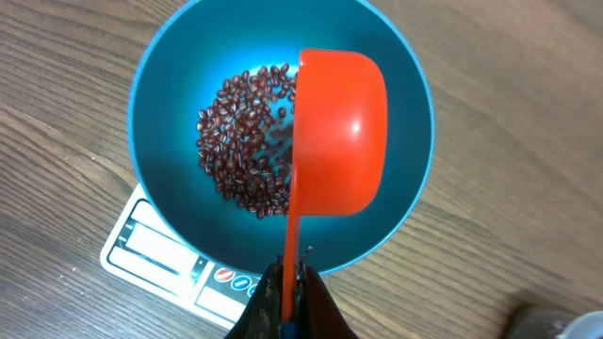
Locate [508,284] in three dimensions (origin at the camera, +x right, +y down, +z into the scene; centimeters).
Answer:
(20.3, 11.3, 29.4)

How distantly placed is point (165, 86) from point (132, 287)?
0.546 feet

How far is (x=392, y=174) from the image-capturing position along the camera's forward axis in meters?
0.20

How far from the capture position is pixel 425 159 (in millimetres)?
179

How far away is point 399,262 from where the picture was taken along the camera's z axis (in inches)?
10.95

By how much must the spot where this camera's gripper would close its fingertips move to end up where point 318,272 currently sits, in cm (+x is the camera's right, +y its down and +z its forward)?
(1.1, 2.0, 6.6)

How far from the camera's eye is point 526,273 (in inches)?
11.74

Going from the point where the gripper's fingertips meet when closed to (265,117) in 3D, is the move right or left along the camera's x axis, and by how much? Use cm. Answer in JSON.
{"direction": "left", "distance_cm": 2.4}

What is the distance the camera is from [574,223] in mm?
311

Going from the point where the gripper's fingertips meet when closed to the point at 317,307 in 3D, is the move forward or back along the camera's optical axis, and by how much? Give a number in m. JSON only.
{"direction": "back", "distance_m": 0.029}

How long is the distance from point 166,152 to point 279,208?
8.4 centimetres

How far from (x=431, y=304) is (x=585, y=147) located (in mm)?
237

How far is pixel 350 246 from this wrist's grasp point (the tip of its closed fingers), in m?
0.09

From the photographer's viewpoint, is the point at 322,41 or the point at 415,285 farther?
the point at 415,285

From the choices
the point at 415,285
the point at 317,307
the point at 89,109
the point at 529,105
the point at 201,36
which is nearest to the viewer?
the point at 317,307

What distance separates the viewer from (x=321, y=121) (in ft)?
0.30

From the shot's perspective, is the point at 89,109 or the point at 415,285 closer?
the point at 89,109

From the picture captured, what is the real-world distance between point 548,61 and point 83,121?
450mm

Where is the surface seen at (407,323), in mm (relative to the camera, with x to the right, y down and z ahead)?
(98, 141, 276)

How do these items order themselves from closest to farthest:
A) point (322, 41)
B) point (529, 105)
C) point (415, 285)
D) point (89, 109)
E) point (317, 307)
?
point (317, 307)
point (322, 41)
point (89, 109)
point (415, 285)
point (529, 105)

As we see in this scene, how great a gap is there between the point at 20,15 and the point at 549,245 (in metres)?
0.52

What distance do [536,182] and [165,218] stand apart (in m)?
0.34

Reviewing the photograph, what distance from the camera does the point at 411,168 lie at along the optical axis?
18.8cm

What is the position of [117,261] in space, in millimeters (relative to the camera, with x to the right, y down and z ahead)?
(-136, 70, 227)

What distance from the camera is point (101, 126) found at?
245 millimetres

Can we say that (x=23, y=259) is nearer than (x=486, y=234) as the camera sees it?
Yes

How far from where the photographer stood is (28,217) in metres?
0.23
